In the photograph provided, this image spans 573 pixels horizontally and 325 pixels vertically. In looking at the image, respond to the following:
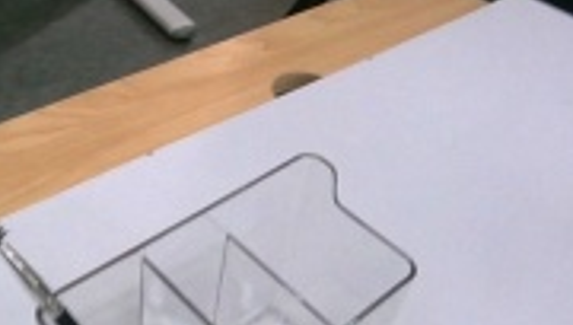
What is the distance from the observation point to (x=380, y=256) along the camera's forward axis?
0.273 metres

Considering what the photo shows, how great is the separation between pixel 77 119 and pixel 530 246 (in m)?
0.290

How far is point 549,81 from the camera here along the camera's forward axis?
543 millimetres

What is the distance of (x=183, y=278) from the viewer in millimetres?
254

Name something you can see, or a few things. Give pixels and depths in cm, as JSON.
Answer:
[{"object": "brush", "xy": [52, 301], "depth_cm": 20.8}]

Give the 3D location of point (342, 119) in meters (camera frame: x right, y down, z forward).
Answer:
(0.035, -0.029, 0.470)

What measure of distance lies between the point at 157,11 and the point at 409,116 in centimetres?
127.9

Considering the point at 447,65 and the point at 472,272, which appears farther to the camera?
the point at 447,65

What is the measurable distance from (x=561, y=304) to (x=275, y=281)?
193mm

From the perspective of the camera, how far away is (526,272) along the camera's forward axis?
394 mm

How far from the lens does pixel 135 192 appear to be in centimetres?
38.8

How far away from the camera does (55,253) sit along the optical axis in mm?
347

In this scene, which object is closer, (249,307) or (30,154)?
(249,307)

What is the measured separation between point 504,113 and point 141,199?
0.869 ft

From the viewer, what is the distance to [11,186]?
40.0 cm

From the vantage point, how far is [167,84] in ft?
1.652

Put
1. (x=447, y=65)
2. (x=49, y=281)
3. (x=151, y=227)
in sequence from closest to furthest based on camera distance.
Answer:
(x=49, y=281)
(x=151, y=227)
(x=447, y=65)

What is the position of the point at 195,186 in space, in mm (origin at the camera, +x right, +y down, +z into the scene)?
(-54, 14, 401)
